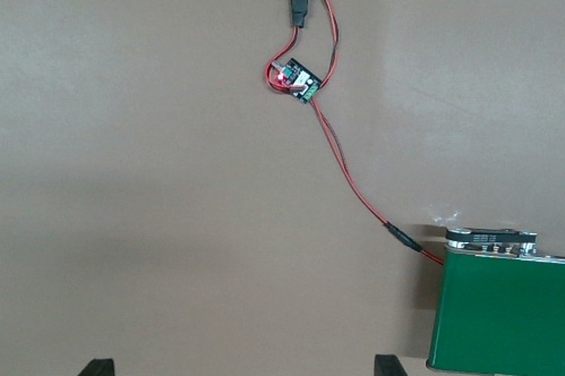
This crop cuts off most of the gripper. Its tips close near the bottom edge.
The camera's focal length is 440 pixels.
Operator: Does the small circuit board at x=296, y=76 appear on the left or right relative to the tool tip?
Robot: From the hand's current position, the small circuit board at x=296, y=76 is to the right.
Operator: How far must I push the gripper forward so the fingertips line up with the small circuit board at x=296, y=76?
Robot: Along the gripper's pointing direction, the small circuit board at x=296, y=76 lies ahead of the fingertips by 39.8 cm.
